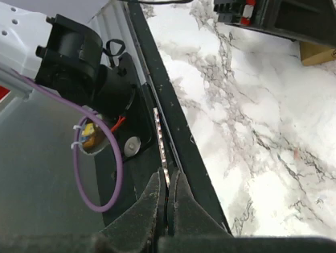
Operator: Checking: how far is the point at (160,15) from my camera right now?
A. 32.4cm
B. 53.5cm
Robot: B
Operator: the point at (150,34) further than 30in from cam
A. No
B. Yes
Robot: A
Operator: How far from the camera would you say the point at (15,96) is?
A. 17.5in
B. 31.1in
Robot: B
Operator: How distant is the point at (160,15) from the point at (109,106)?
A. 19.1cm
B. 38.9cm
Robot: A
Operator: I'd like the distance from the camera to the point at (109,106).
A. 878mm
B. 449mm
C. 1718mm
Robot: B
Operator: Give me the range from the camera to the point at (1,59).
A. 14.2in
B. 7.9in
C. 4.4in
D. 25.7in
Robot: A
